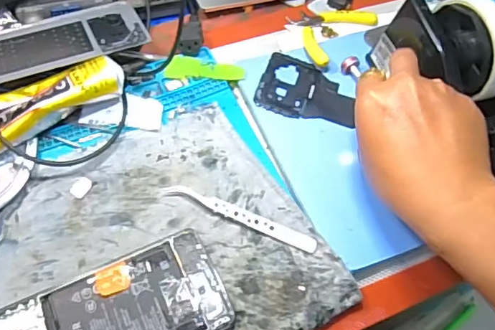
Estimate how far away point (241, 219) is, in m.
0.38
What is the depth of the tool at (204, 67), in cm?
46.0
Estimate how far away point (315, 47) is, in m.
0.49
